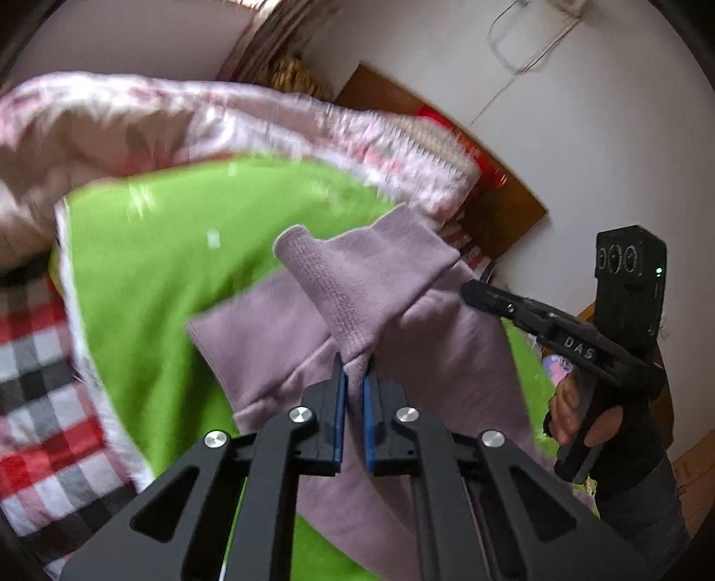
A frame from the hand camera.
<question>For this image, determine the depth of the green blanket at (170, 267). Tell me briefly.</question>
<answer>Somewhere near 16.5 centimeters.</answer>
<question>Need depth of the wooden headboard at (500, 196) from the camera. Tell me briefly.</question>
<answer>Maybe 129.8 centimeters.</answer>
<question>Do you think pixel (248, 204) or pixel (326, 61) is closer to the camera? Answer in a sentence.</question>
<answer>It's pixel (248, 204).</answer>
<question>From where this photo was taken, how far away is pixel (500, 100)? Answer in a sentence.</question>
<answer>The camera is 110.8 centimeters from pixel (500, 100).</answer>
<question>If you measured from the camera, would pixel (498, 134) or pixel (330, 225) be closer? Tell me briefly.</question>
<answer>pixel (330, 225)</answer>
